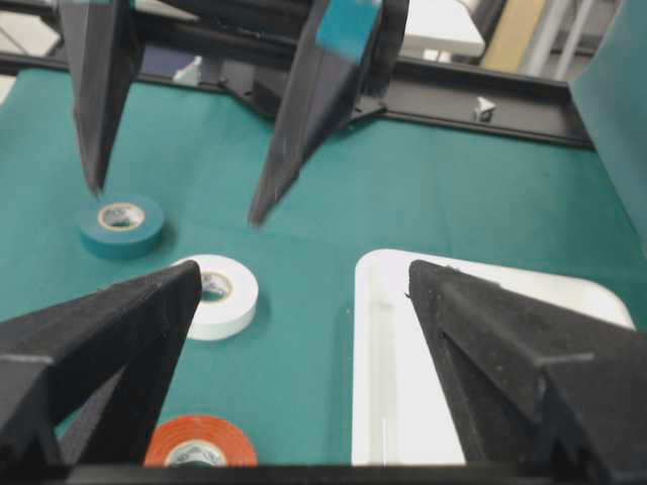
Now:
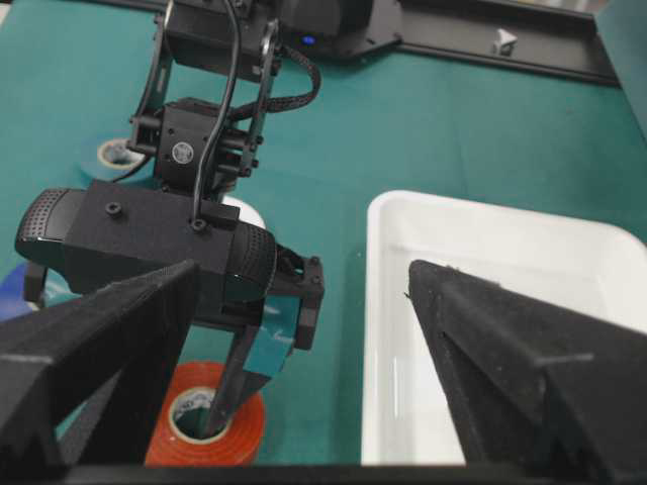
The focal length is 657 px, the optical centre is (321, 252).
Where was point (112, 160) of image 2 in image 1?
[112, 223]
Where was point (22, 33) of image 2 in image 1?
[26, 104]
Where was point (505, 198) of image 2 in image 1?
[488, 257]
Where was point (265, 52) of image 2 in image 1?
moved
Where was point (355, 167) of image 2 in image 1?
[343, 228]
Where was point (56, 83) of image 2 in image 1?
[57, 151]
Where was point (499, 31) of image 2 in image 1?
[479, 99]
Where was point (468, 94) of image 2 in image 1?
[451, 158]
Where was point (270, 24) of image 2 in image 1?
moved
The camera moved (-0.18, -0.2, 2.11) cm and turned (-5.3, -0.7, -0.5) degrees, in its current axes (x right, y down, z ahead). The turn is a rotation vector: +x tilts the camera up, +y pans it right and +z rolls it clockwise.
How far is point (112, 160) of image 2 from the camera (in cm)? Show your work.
Same point in image 1: (112, 223)
Lens distortion: small
Corrected for the turn = (112, 223) rotated by (5.3, 0.7, 0.5) degrees = (120, 160)
Parallax in x = 120 - 112 = 8 px, too small to triangulate
Depth by eye ≈ 52.0 cm
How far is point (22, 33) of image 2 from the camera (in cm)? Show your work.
Same point in image 1: (26, 104)
Lens distortion: small
Corrected for the turn = (26, 104) rotated by (5.3, 0.7, 0.5) degrees = (30, 37)
Parallax in x = 30 - 22 = 8 px, too small to triangulate
Depth by eye ≈ 64.7 cm
